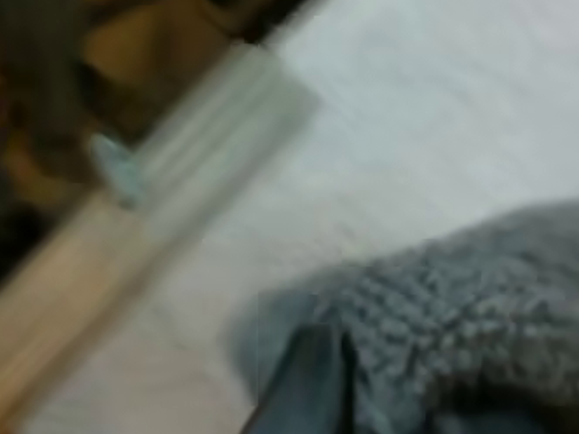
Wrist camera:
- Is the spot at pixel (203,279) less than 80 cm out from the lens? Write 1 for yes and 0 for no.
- 1
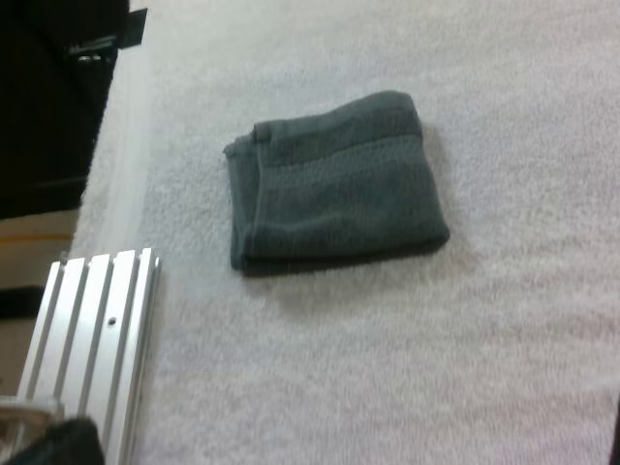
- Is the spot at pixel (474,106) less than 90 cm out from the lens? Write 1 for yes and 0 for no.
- 1
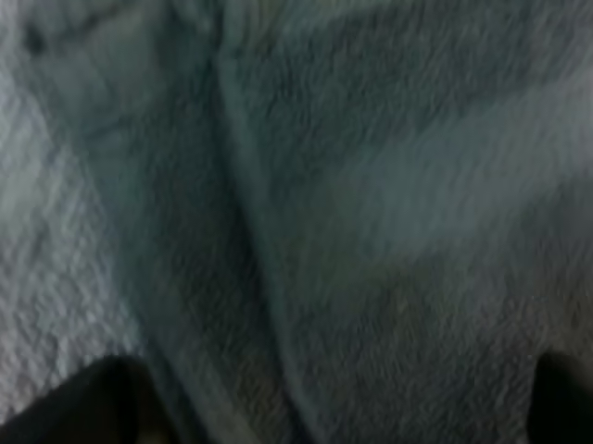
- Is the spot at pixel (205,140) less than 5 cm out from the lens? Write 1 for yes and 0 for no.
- 0
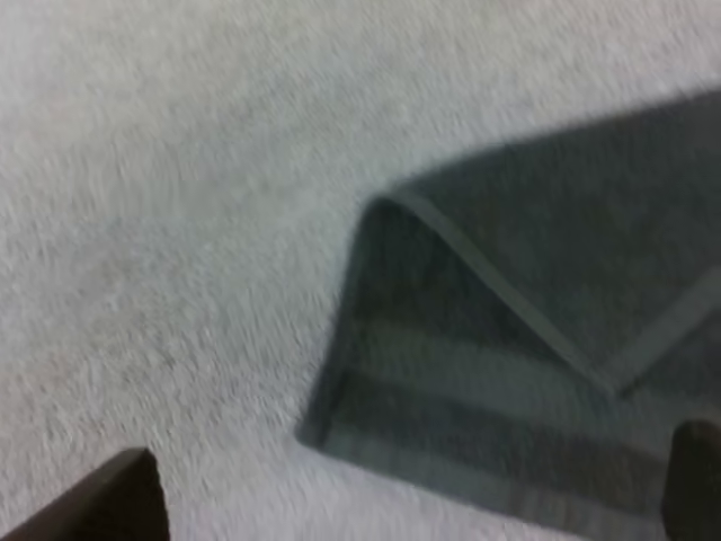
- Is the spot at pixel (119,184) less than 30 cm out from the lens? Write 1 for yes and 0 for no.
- 1
